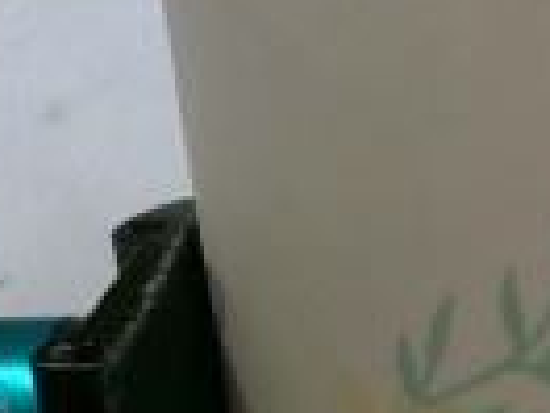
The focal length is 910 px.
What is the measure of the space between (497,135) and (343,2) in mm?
12

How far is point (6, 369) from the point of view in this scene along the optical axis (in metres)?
0.08

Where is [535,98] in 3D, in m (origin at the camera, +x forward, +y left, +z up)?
(0.055, -0.016, 0.007)

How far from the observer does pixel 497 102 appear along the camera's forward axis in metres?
0.06

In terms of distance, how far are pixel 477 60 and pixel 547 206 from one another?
0.01 m

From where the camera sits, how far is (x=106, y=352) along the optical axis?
0.245 ft

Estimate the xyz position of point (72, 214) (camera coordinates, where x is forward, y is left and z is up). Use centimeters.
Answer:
(17.9, 3.7, -0.2)

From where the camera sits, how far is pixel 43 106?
0.20 metres

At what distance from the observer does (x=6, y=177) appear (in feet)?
0.62

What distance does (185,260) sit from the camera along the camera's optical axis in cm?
8.7

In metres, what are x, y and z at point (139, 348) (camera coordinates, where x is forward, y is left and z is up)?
(0.078, 0.011, -0.012)

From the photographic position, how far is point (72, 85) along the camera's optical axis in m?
0.21

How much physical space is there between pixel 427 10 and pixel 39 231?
134 millimetres

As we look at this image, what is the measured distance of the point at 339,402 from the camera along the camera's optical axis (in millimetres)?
71

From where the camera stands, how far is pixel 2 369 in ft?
0.26
